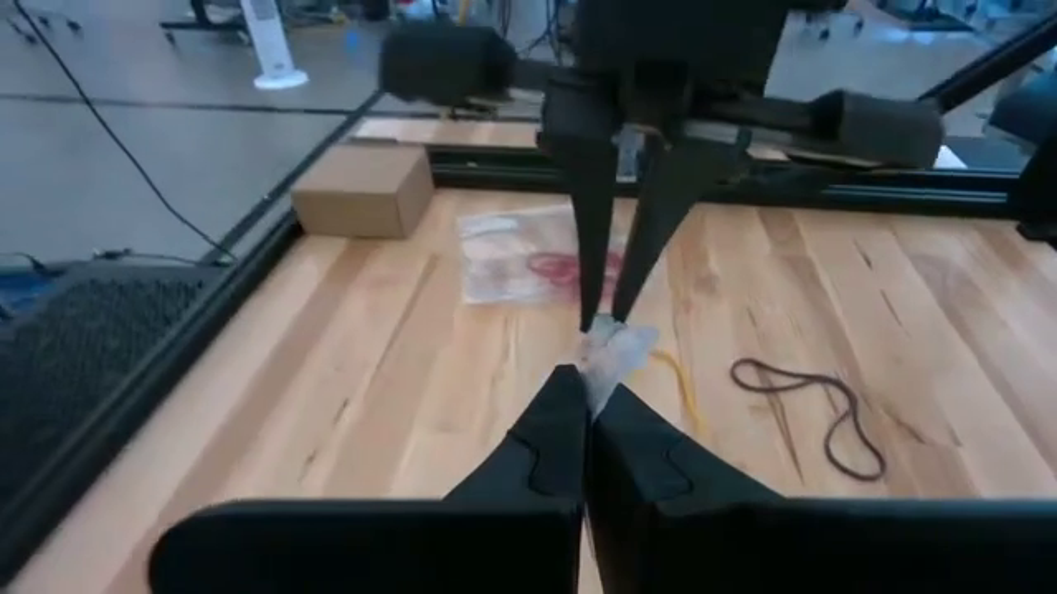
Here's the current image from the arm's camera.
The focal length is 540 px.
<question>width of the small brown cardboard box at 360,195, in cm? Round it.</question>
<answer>14 centimetres</answer>
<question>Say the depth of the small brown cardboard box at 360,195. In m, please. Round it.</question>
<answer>0.50 metres</answer>
